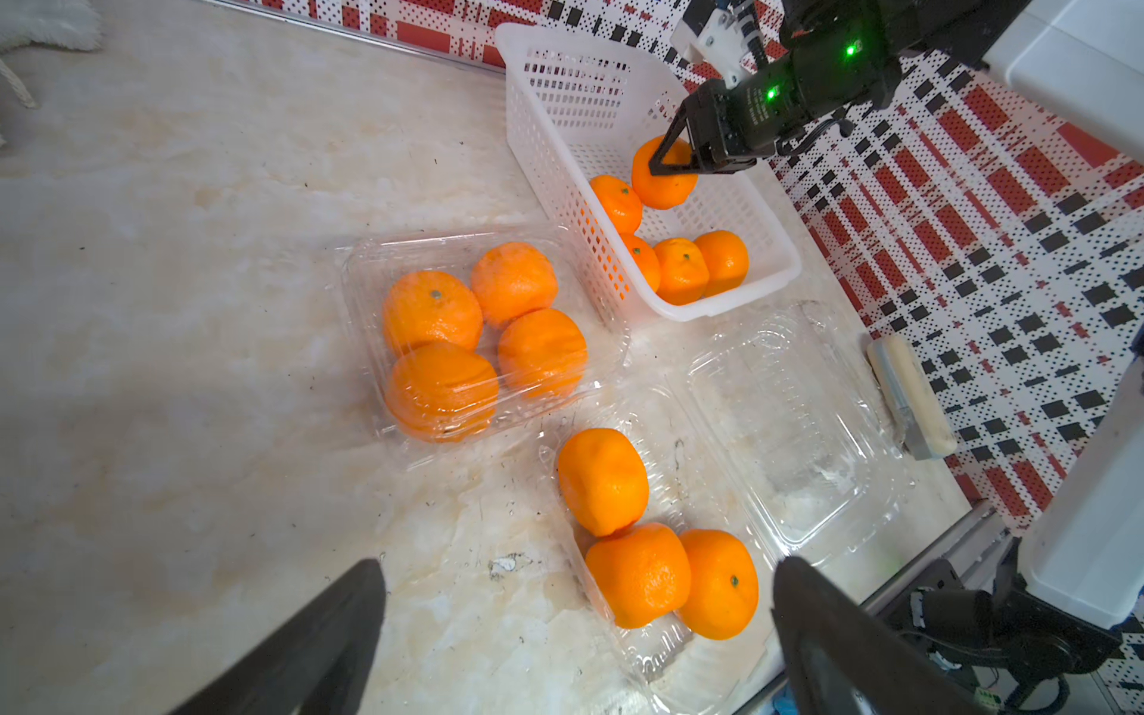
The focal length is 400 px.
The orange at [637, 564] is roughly 6 centimeters across.
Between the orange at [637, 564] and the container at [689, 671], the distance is 12 centimeters.
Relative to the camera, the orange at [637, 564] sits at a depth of 26 centimeters.
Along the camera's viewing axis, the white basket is 53 centimeters out.
